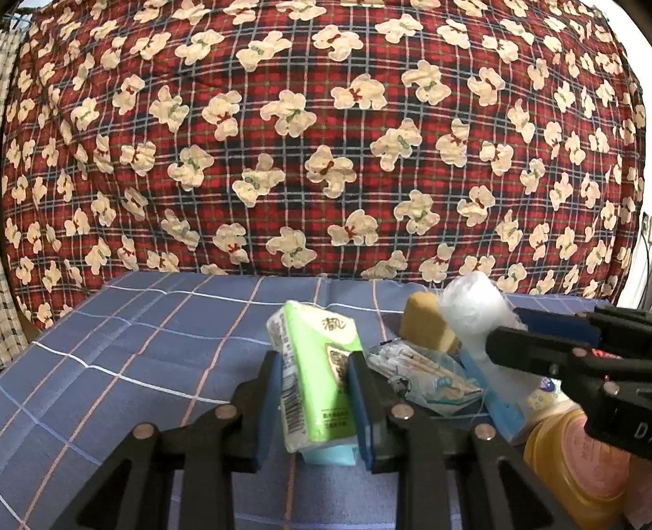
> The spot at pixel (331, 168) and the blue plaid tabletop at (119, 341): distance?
It's about 35.5 centimeters.
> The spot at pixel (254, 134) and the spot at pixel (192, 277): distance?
It's about 25.0 centimeters.
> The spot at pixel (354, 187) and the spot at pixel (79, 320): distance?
It's about 44.0 centimeters.
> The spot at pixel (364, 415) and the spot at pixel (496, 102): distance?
It's about 49.1 centimeters.
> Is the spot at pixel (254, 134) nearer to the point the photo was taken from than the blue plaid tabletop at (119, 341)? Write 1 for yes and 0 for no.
0
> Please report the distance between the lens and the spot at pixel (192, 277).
42.5 centimeters.
